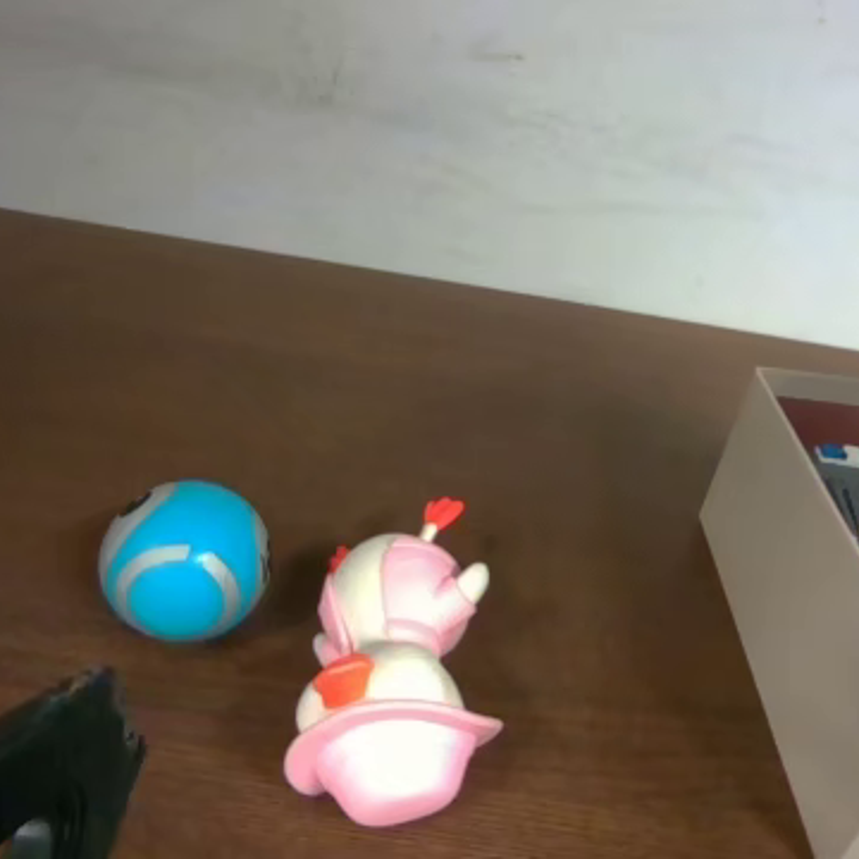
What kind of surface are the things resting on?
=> They are on a dark brown surface that looks like wood.
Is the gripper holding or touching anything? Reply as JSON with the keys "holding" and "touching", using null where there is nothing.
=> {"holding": null, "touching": null}
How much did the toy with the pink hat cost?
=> Can't tell from the photo.
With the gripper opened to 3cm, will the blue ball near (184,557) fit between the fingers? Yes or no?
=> no
